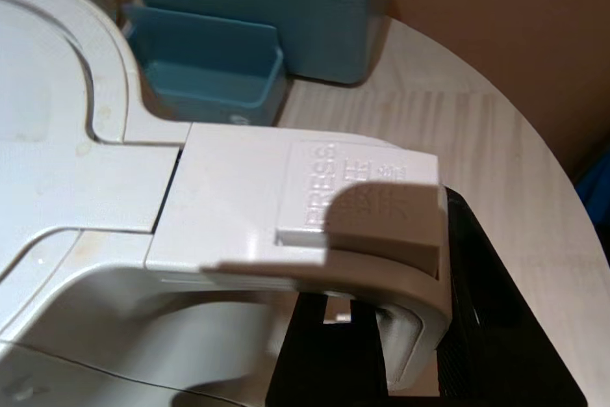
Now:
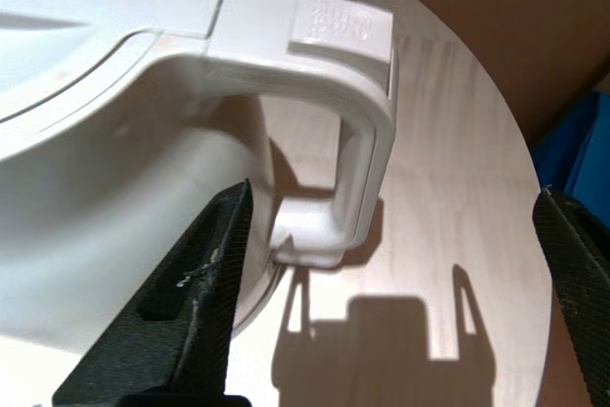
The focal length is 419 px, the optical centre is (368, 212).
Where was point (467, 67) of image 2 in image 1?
[510, 125]
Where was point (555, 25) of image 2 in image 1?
[599, 49]
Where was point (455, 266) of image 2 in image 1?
hidden
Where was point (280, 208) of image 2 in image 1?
hidden
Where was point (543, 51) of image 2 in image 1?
[586, 76]
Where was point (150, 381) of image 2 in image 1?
on the gripper
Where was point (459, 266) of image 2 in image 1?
hidden
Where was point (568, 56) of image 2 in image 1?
out of view
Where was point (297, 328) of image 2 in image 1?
out of view
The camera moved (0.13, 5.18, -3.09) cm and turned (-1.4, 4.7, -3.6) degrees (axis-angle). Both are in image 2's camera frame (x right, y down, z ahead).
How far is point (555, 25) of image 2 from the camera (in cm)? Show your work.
Same point in image 1: (599, 49)
Lens distortion: small
With the camera's turn undone = (599, 49) rotated by (1.4, -4.7, 3.6) degrees = (568, 57)
Parallax in y = 57 − 25 = 32 px
Pixels from centre = 57 − 212 = -155 px
Depth = (focal length × move down − pixels from centre × move ahead) / parallax = (419 × 5.18 − (-155) × (-3.09)) / 32 = (2170.42 − 478.95) / 32 = 1691.47 / 32 = 52.9 cm
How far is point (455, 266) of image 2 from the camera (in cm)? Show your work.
Same point in image 1: hidden, so can't triangulate
Depth ≈ 26.6 cm
